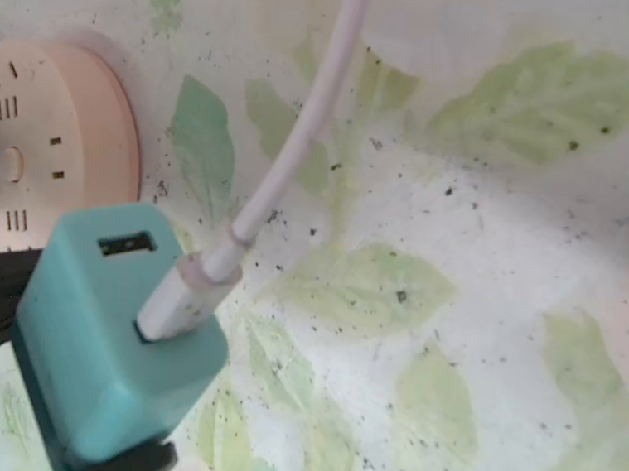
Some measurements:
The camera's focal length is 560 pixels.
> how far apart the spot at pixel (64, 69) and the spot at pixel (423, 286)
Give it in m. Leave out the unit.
0.155
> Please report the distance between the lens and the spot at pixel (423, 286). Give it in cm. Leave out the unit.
17.3
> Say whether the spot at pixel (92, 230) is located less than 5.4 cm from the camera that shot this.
no
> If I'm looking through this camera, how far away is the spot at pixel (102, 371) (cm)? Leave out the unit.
9.8
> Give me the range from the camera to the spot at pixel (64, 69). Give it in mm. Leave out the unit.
206
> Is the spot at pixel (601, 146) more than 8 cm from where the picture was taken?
yes
